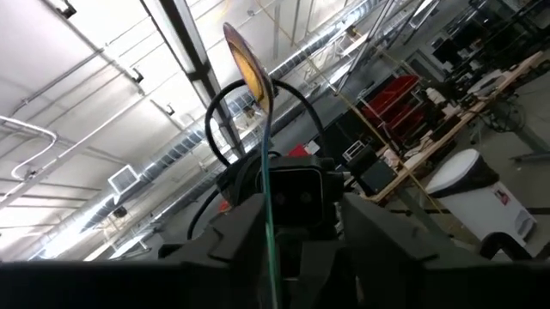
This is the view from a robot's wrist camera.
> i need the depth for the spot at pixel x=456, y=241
About 2.24 metres
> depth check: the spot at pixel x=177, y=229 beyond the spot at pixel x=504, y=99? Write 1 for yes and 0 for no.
1
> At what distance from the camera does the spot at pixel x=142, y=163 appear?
About 3.90 metres
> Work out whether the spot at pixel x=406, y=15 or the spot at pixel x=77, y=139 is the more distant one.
The spot at pixel x=406, y=15
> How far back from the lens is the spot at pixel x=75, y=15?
About 1.93 metres
